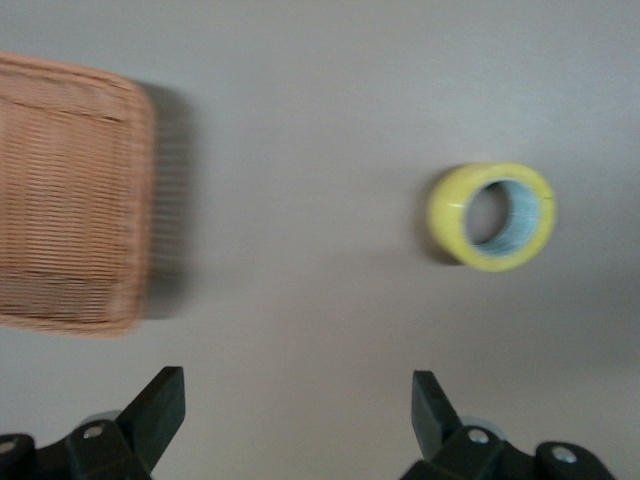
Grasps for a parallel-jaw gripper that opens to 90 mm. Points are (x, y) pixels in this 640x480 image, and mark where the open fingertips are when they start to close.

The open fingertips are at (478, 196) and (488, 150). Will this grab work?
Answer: Yes

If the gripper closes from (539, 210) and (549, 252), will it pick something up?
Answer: No

